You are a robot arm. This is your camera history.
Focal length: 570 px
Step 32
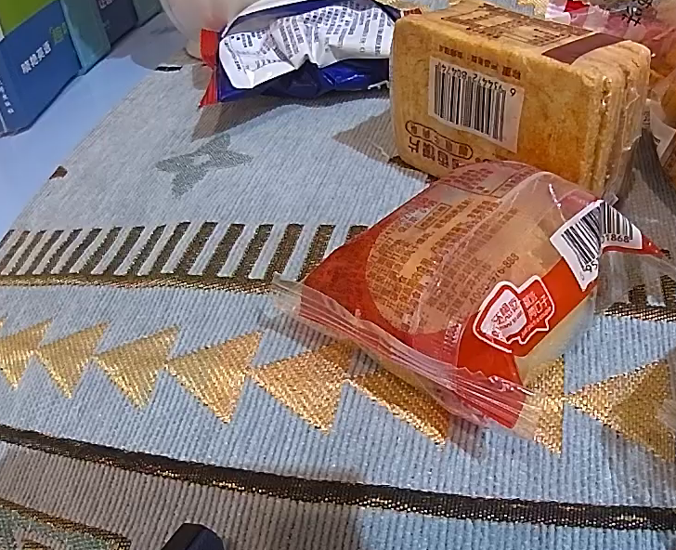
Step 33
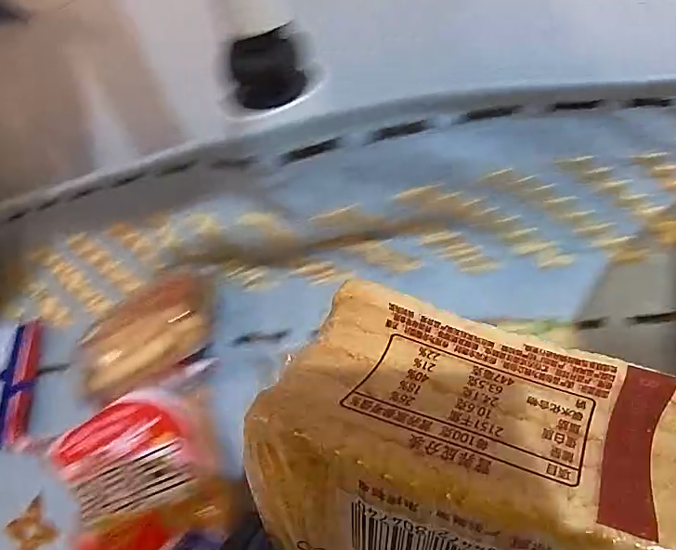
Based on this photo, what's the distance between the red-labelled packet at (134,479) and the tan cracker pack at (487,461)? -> 16.8 centimetres
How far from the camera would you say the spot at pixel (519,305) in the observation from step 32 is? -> 11.3 centimetres
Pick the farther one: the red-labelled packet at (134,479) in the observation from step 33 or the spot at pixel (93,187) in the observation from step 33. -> the spot at pixel (93,187) in the observation from step 33
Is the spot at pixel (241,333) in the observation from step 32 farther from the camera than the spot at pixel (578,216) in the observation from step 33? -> no
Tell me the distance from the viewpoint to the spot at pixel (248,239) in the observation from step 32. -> 18.8 centimetres
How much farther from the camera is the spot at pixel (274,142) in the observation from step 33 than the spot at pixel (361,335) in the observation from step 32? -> 11.3 centimetres
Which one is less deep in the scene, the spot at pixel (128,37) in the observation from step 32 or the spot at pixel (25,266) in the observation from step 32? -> the spot at pixel (25,266) in the observation from step 32
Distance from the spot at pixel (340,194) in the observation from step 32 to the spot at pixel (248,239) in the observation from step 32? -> 3.5 centimetres
